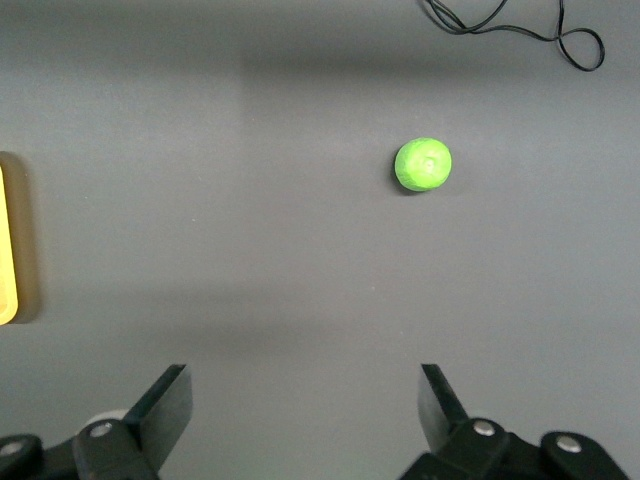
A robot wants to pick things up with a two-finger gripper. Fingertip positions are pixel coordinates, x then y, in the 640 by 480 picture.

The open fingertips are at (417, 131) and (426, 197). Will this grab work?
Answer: Yes

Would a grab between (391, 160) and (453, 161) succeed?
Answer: Yes

